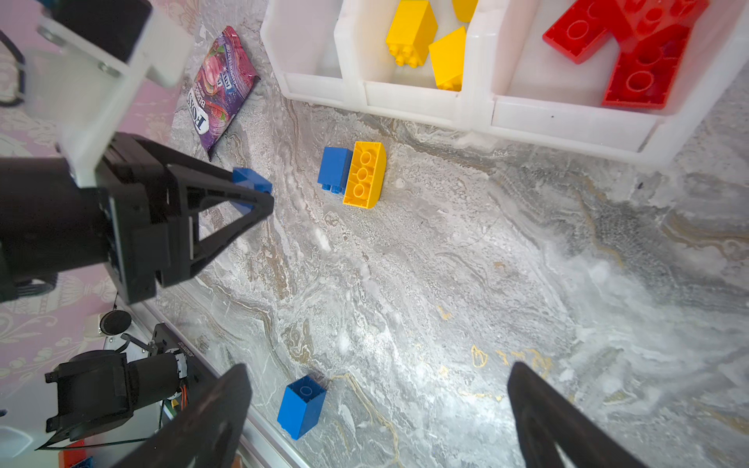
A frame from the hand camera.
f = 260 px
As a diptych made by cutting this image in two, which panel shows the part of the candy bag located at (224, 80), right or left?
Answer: left
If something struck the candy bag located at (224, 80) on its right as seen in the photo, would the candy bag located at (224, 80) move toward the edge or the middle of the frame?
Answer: the edge
